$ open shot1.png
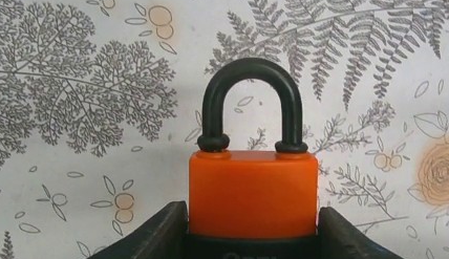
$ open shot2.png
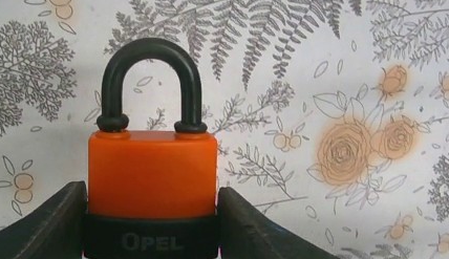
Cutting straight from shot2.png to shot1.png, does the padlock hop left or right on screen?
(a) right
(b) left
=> a
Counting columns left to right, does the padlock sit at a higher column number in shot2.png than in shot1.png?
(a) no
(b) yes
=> a
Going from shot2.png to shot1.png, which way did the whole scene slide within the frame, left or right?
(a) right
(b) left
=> a
